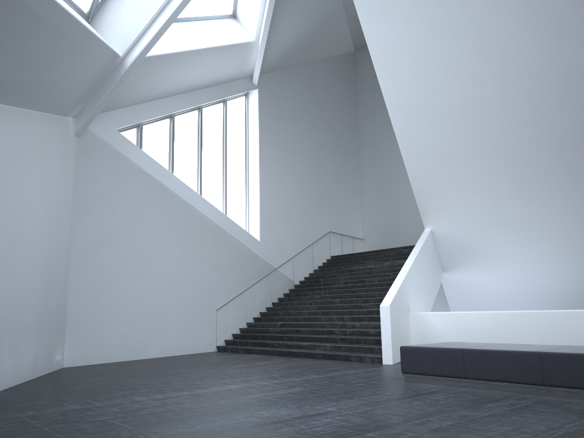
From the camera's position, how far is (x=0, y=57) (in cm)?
751

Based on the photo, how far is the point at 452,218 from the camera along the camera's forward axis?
52.3 ft

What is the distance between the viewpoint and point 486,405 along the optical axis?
6.38m

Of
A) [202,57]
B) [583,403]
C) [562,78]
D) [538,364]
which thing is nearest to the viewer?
[583,403]

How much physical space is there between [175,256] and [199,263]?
1.02 m

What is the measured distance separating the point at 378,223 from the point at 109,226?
14.9 m

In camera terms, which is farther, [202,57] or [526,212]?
[202,57]

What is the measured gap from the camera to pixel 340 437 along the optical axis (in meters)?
4.88

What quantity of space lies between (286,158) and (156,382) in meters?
13.3

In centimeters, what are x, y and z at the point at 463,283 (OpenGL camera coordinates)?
(596, -226, -1835)

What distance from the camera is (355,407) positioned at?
6.39 metres

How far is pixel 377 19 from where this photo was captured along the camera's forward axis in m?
12.0

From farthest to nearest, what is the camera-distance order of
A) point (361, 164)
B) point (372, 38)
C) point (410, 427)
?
point (361, 164), point (372, 38), point (410, 427)

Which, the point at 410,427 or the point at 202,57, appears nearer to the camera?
the point at 410,427

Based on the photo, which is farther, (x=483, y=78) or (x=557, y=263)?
(x=557, y=263)

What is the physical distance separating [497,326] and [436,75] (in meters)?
5.81

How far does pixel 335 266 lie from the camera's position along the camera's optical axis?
21.5 m

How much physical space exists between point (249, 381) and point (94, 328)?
5.72 meters

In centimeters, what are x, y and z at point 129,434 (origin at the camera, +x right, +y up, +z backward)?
(-159, -212, -517)

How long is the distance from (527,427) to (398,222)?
1977 cm

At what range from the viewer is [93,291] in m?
13.0

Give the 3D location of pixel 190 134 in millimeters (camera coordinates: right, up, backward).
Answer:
(-3386, 2814, -17485)

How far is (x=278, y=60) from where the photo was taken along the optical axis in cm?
2039
